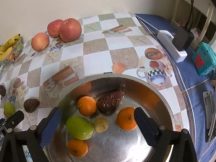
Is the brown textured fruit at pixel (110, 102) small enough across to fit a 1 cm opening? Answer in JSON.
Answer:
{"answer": false}
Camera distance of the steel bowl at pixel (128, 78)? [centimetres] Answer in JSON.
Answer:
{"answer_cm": 16.4}
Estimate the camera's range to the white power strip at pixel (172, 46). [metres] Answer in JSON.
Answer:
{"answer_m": 0.189}
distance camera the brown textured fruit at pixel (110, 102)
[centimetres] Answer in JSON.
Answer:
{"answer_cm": 15.6}
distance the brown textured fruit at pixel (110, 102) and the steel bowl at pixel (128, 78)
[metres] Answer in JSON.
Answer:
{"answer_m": 0.054}
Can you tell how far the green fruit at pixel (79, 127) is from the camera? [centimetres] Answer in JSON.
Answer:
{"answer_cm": 13.8}
